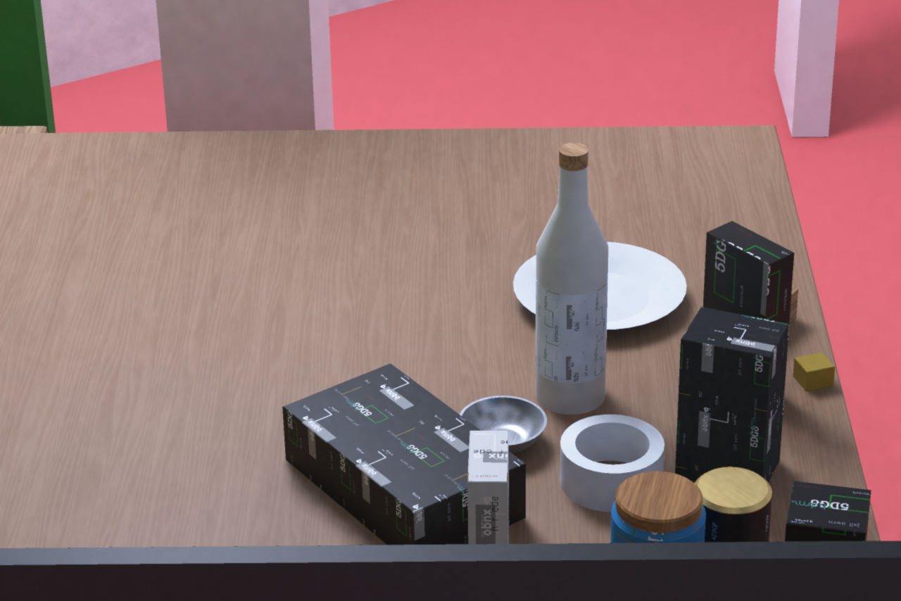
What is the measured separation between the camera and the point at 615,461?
2426 millimetres

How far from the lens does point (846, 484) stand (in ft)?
7.82

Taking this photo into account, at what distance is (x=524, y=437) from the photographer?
2459 mm

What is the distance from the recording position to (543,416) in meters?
2.45

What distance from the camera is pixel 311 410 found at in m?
2.39

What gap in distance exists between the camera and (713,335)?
2318mm

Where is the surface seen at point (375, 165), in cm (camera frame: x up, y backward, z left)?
(17.5, -300.5, 9.7)

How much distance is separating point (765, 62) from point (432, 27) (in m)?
0.73

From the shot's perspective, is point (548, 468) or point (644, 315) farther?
point (644, 315)

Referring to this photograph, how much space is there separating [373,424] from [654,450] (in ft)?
0.94

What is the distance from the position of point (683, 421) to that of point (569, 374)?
165 mm

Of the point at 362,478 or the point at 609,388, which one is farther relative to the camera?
the point at 609,388

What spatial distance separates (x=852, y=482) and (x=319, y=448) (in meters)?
0.55

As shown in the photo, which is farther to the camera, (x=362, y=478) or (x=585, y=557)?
(x=362, y=478)

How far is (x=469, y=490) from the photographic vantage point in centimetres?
211.4

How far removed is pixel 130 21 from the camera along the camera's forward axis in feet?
15.94

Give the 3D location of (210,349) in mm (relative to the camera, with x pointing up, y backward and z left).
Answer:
(-55, -2626, 271)
